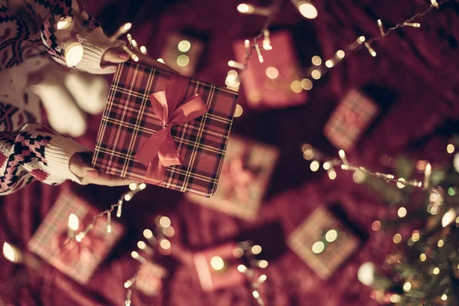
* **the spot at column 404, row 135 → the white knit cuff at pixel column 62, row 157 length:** 2.6 feet
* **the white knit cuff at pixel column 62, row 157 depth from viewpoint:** 3.1 feet
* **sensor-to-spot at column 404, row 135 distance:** 4.3 feet
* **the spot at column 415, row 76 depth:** 4.3 feet
